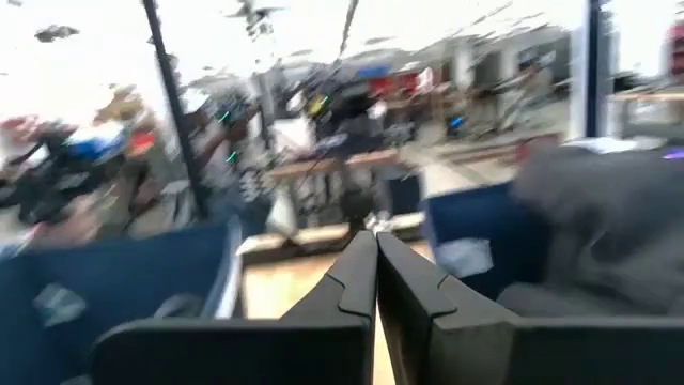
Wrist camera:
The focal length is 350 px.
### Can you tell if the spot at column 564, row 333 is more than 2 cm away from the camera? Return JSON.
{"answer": true}

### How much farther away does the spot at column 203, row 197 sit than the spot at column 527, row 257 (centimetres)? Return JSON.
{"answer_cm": 42.3}

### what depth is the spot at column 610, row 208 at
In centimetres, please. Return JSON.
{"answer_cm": 25.2}

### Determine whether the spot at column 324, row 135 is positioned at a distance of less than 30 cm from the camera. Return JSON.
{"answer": false}

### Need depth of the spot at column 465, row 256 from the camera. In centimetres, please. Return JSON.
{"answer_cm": 35.6}

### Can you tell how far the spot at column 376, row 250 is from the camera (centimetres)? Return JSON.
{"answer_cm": 9.3}

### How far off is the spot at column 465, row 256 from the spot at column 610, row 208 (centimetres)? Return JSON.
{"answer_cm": 13.7}

